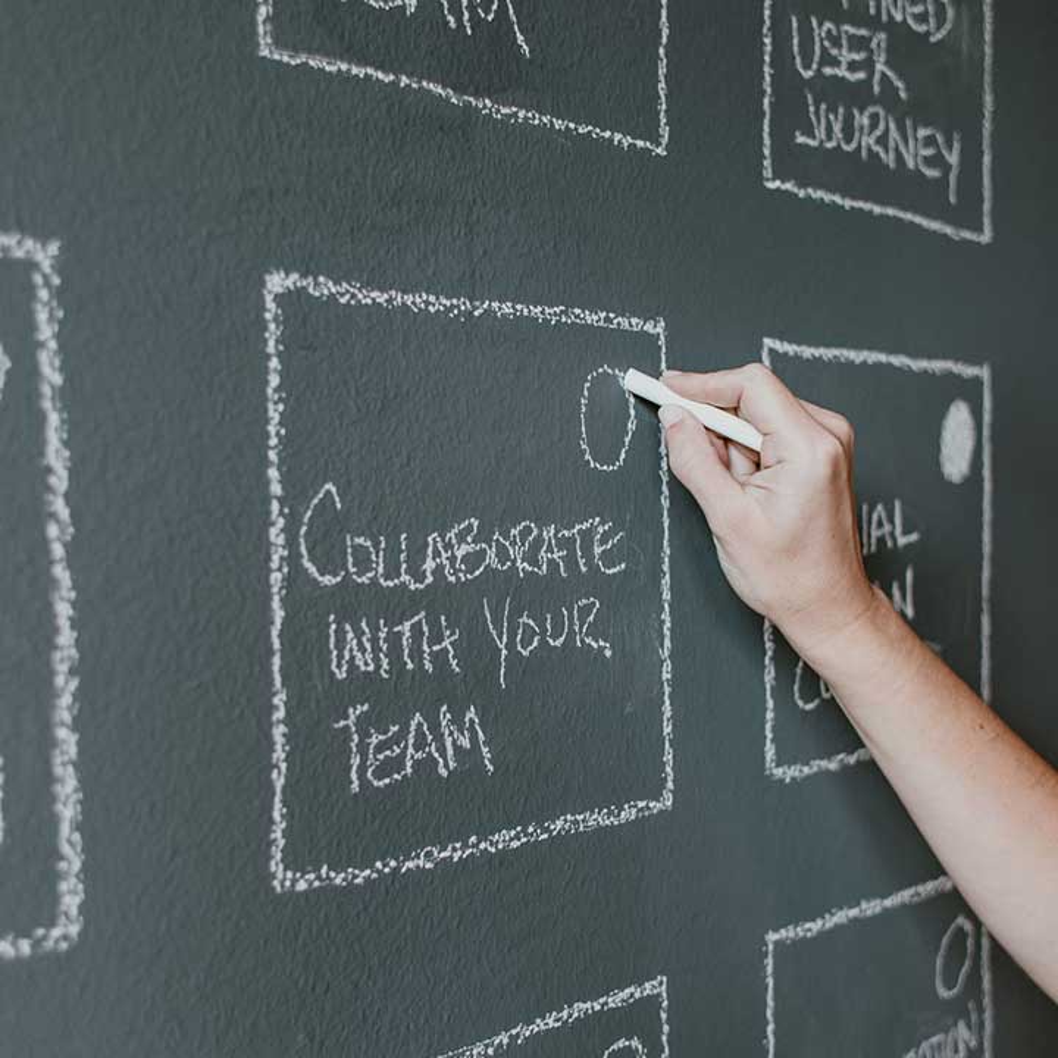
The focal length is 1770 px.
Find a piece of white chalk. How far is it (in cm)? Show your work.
Position in the image: (695, 409)
Edges: (625, 375), (763, 443)
Span in the image = sqrt((763 - 625)^2 + (443 - 375)^2) = 154 px
Actual span ≈ 7.0 cm
Distance = focal length * actual span / span in the image = 1770 * 7.0 / 154 = 80.5 cm
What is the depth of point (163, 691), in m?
0.68
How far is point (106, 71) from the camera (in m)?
0.66
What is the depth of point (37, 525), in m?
0.65
